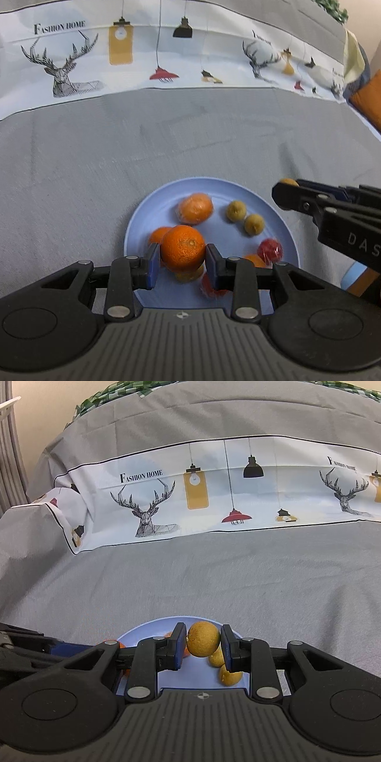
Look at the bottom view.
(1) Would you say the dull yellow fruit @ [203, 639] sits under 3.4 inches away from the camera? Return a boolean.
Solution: false
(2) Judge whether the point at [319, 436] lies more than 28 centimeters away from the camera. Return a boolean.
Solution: true
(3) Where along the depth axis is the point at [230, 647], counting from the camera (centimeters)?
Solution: 10.1 centimeters
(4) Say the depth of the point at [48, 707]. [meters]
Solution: 0.043 meters
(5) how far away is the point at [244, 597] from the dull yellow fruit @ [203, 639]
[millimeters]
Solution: 225 millimeters
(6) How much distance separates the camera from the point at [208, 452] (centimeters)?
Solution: 54.6 centimeters
